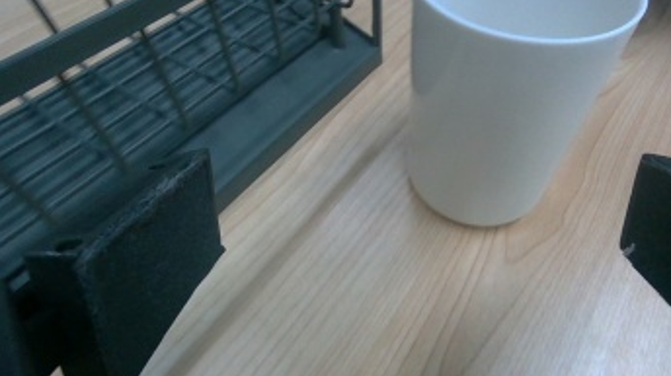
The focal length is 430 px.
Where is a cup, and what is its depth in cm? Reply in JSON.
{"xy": [517, 67], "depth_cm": 11.8}
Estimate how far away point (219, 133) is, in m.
0.205
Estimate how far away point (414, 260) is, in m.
0.182
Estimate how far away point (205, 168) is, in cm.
8.2
